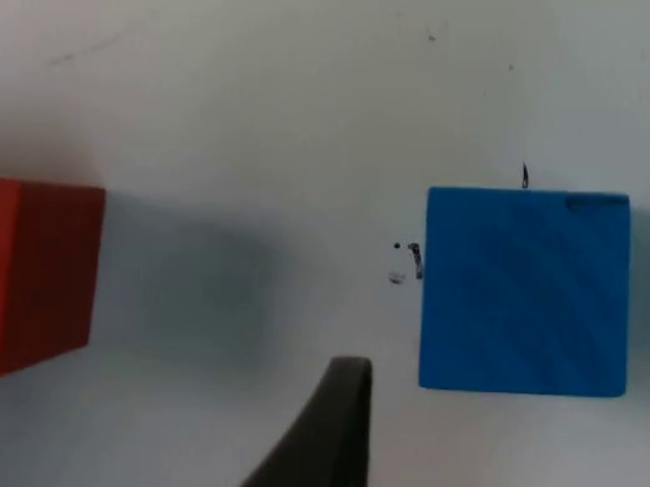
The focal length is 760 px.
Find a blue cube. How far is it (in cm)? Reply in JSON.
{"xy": [524, 289], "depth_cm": 18.5}
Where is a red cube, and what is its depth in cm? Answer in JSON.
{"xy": [44, 272], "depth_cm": 20.8}
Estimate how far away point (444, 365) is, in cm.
18.4
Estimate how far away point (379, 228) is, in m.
0.239
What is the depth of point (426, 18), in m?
0.245
